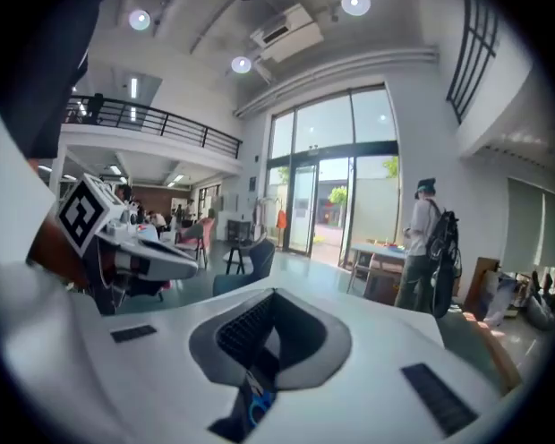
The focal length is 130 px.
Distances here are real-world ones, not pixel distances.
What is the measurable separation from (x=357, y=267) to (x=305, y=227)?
5.544ft

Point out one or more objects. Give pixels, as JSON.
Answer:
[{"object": "blue scissors handle", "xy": [256, 403]}]

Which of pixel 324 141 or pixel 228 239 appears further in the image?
pixel 228 239

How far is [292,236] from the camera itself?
3.49 meters

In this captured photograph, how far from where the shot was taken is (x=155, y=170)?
3808mm

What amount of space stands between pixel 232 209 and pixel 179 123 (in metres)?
3.05

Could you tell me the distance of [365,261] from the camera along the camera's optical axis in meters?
2.10

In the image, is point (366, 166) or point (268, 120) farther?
point (268, 120)

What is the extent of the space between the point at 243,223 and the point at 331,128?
354.6 cm

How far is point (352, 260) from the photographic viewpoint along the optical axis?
2.59 meters

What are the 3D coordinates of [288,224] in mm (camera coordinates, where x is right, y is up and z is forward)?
(292, -59, 3499)

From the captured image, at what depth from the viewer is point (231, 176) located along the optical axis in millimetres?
4708

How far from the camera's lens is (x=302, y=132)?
3275 millimetres

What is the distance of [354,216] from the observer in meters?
2.59

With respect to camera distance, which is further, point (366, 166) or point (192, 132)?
point (192, 132)

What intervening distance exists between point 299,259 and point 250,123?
469.1 cm

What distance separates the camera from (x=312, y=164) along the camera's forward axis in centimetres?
310.2

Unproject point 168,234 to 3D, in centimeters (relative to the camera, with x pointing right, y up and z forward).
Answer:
(-367.0, -44.0, 382.8)
